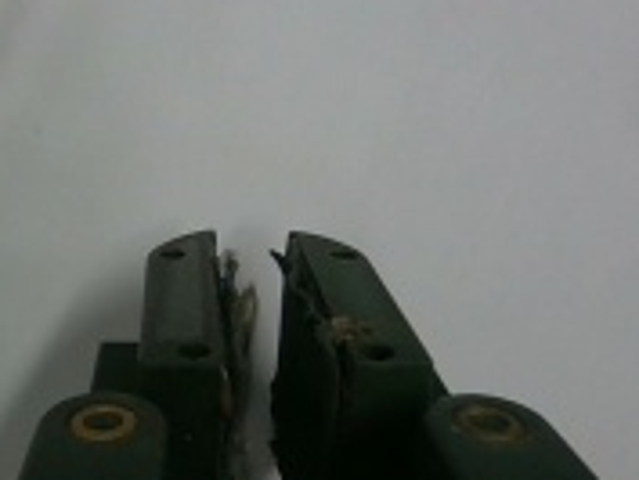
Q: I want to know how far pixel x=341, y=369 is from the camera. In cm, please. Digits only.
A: 7.8
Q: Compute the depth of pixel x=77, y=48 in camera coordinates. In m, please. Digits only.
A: 0.123
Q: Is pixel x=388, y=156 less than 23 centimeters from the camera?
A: yes
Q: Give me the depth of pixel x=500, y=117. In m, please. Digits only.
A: 0.144
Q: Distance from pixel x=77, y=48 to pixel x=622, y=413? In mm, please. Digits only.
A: 104
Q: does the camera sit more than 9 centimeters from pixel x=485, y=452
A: no
